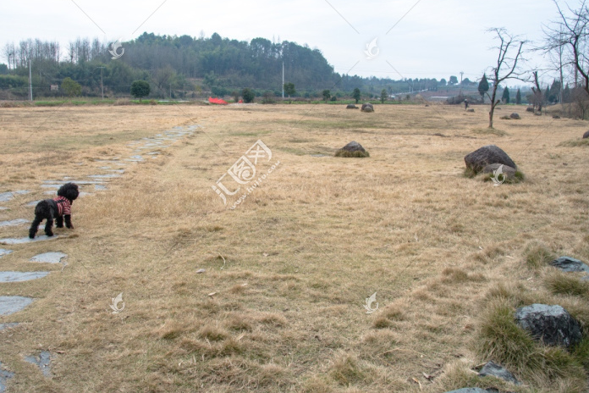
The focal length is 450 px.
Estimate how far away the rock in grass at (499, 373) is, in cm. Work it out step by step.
Edge pixels: (478, 371), (519, 381)
Real span: about 26.5 cm
Apparent span = sqrt((519 - 478)^2 + (381 - 371)^2) = 42 px
Distance from the camera = focal length * real span / apparent span = 450 * 26.5 / 42 = 283.9 cm
